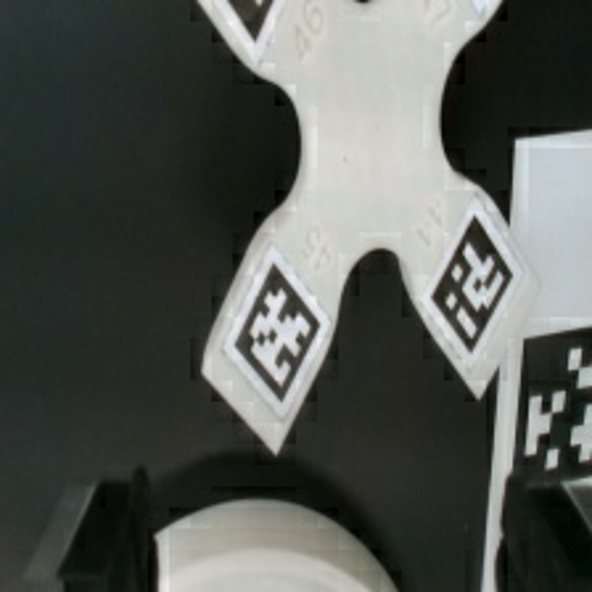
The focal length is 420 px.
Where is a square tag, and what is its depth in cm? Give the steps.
Pixel: (278, 329)
Edges: (237, 312), (316, 350)
Size in the image = sqrt((316 - 237)^2 + (350 - 312)^2) = 88 px
Real size ≈ 2.6 cm
Distance from the camera = focal length * real size / size in the image = 420 * 2.6 / 88 = 12.4 cm
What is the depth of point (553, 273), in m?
0.188
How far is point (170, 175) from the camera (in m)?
0.158
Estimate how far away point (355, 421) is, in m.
0.190
